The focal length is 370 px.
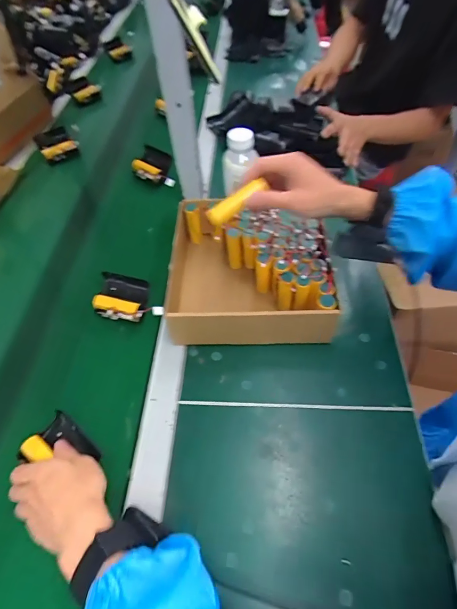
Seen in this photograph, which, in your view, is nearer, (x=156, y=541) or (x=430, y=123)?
(x=156, y=541)

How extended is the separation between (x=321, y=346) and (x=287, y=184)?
22.5 centimetres

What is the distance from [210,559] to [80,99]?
1.149 meters

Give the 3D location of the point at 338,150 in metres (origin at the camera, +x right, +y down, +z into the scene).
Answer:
(0.223, -0.311, 0.743)

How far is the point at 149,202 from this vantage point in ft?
2.385

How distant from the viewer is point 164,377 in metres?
0.499

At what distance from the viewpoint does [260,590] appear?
358 mm

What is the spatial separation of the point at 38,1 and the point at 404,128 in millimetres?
1283

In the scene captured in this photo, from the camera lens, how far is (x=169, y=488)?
40.6 centimetres

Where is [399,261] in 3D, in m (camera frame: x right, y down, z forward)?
(0.203, -0.052, 0.437)

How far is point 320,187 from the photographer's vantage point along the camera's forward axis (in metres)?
0.418

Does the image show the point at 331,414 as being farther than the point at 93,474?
Yes

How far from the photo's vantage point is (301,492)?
1.345 ft

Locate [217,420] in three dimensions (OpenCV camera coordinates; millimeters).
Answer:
(-14, 147, 465)

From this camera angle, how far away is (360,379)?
1.580 feet

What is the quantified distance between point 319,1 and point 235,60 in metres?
1.291

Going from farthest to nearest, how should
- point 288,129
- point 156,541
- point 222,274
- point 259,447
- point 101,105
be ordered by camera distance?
point 101,105 → point 288,129 → point 222,274 → point 259,447 → point 156,541

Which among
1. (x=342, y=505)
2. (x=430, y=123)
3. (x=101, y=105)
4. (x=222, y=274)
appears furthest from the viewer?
(x=101, y=105)

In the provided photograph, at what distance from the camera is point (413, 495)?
0.396m

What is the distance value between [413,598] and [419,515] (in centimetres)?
7.3

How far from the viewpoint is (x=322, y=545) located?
1.249 ft

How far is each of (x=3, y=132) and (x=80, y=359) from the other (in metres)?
0.719

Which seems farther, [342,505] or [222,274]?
[222,274]
